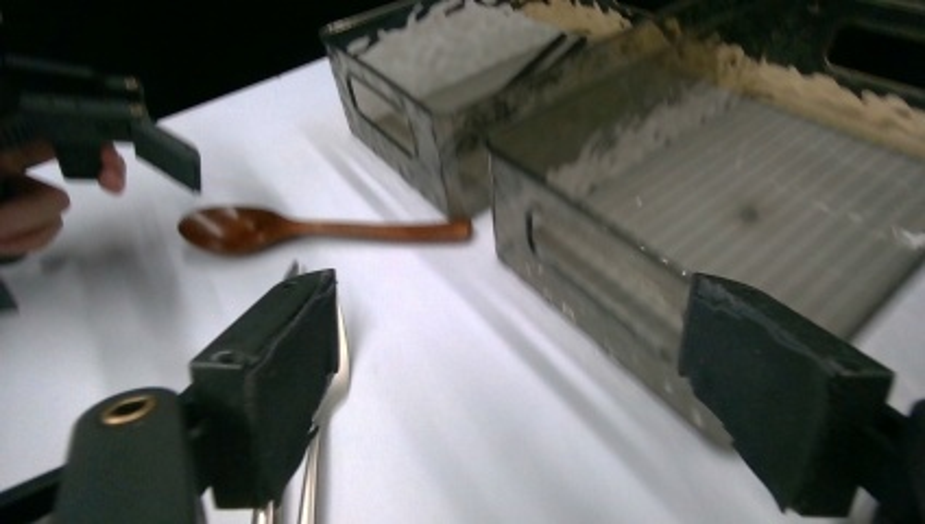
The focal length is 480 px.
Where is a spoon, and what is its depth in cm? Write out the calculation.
Location: (295, 230)
Opposite edges: (179, 230), (472, 230)
Size in the image = 472 − 179 = 293 px
Real size ≈ 18.0 cm
Distance from the camera = focal length × real size ÷ size in the image = 480 × 18.0 ÷ 293 = 29.5 cm
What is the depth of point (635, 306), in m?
0.187
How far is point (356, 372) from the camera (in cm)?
22.9
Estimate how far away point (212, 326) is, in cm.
26.0
